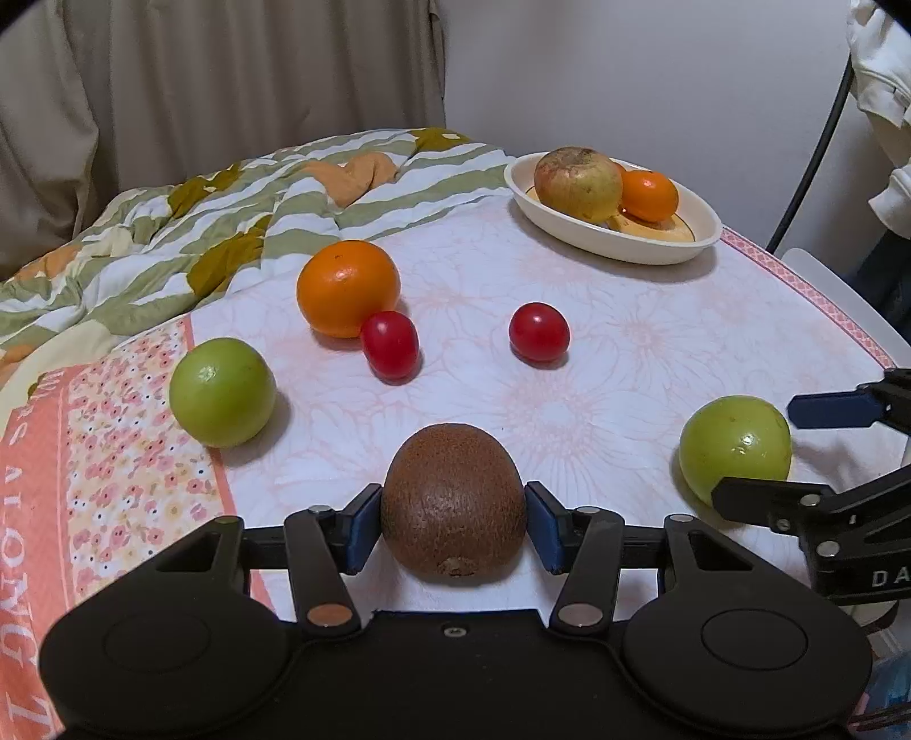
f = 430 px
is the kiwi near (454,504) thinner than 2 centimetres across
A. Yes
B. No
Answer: B
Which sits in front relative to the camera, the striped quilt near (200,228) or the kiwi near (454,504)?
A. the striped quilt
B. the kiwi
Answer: B
